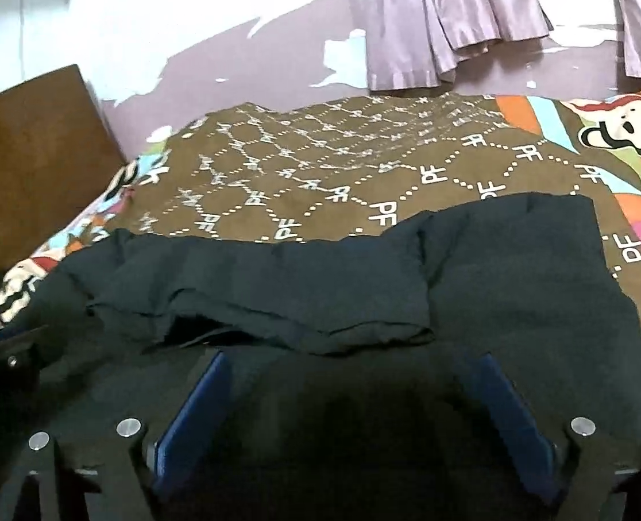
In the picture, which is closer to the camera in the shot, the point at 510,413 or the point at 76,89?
the point at 510,413

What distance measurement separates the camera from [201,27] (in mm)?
852

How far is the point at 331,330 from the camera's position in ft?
0.61

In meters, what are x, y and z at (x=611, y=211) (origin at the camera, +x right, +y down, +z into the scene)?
(0.237, -0.041, 0.214)

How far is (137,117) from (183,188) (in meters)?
0.73

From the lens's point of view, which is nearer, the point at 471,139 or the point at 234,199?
the point at 471,139

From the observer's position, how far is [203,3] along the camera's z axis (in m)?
0.80

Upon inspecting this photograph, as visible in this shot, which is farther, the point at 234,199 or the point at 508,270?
the point at 234,199

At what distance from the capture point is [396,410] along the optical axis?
13.4 centimetres

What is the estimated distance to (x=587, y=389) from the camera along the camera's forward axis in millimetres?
111

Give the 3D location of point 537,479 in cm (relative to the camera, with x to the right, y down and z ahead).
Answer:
(5.0, 5.3, 5.9)

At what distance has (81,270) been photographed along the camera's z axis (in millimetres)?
291

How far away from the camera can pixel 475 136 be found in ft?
1.17

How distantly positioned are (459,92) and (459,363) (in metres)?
0.88

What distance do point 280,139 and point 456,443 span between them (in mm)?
653

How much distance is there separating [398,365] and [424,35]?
0.80 metres

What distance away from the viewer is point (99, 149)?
3.365 ft

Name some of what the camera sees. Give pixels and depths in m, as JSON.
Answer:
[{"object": "large black padded jacket", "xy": [522, 285], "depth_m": 0.171}]
